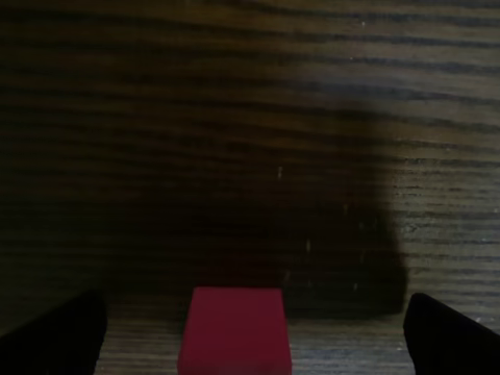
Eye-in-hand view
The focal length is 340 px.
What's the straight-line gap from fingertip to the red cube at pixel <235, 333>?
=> 13 millimetres
